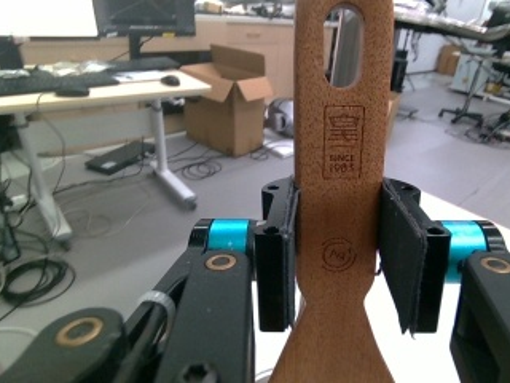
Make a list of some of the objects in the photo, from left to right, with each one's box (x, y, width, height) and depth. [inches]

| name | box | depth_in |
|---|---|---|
| black computer mouse | [54, 86, 35, 11] | 48.1 |
| black keyboard | [107, 56, 73, 17] | 68.4 |
| black computer mouse | [161, 75, 19, 11] | 58.3 |
| cardboard box | [180, 45, 93, 111] | 89.5 |
| cardboard box | [437, 45, 22, 30] | 242.8 |

